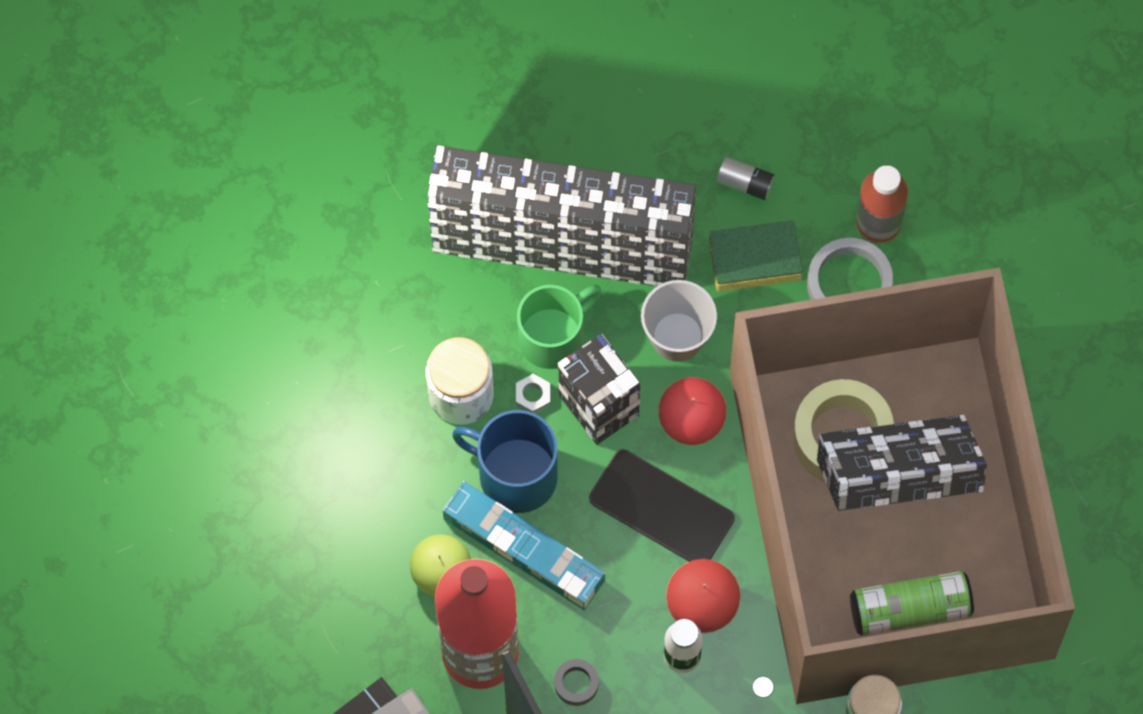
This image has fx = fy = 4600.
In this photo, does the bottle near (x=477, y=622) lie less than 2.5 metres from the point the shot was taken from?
no

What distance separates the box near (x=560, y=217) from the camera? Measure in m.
5.2 metres

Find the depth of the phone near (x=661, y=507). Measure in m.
5.3 metres

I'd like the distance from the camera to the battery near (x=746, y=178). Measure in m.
5.4 metres

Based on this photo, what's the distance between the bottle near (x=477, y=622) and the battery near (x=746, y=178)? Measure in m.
0.7 metres

